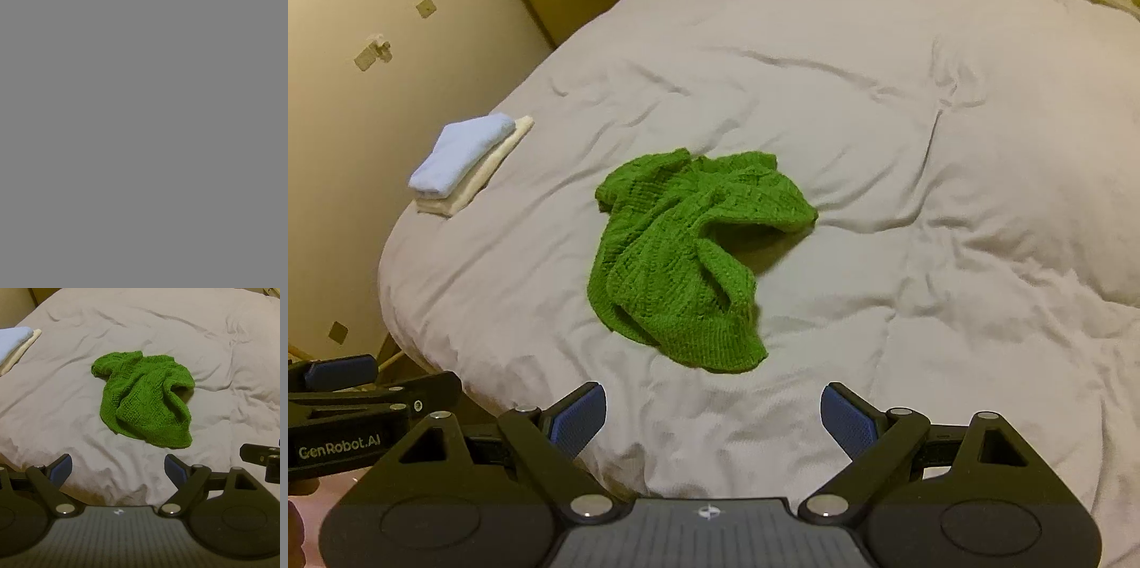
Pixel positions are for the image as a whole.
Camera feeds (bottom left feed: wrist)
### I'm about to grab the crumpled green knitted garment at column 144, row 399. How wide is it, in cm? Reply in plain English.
The estimated width of the crumpled green knitted garment at column 144, row 399 is 23.6 centimetres.

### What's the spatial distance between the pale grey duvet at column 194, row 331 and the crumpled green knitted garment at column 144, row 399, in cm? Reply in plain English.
The direct distance between the pale grey duvet at column 194, row 331 and the crumpled green knitted garment at column 144, row 399 works out to 43.7 centimetres.

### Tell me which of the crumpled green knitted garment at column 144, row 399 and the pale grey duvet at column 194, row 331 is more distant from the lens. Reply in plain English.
Ranking the crumpled green knitted garment at column 144, row 399 and the pale grey duvet at column 194, row 331 by depth, the farther comes out as the pale grey duvet.

